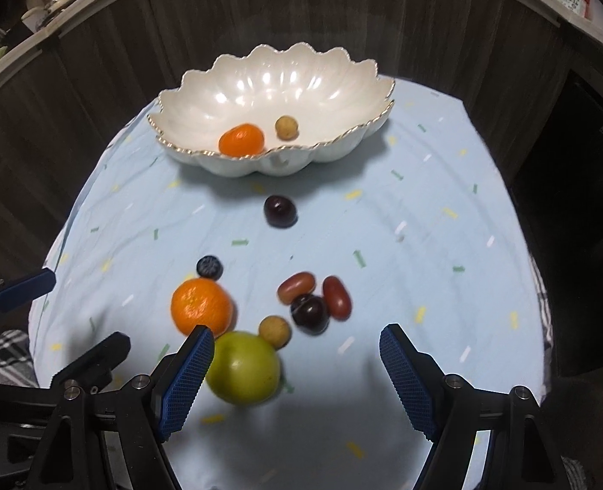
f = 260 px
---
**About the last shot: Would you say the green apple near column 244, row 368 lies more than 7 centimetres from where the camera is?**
yes

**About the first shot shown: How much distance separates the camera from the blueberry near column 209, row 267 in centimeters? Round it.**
20 centimetres

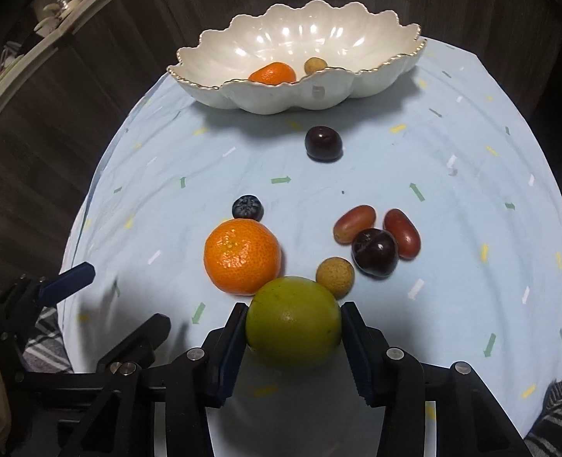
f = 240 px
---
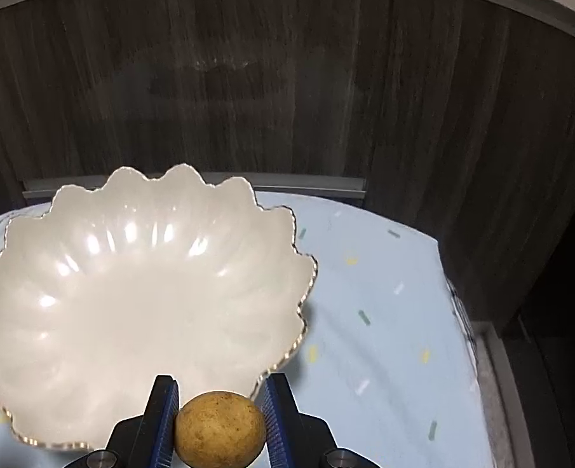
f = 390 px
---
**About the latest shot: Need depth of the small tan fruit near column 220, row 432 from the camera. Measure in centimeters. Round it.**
9 centimetres

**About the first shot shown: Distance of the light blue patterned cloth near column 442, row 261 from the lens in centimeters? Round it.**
20 centimetres

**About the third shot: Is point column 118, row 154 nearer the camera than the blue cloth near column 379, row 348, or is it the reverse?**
the blue cloth near column 379, row 348

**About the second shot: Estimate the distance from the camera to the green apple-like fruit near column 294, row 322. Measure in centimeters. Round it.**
9 centimetres

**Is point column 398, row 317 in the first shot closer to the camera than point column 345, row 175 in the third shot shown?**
yes

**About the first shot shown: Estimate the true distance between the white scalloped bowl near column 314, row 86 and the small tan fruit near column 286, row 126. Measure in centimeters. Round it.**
12 centimetres

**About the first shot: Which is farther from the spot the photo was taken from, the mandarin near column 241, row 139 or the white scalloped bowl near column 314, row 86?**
the white scalloped bowl

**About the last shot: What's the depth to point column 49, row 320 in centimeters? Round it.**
29 centimetres

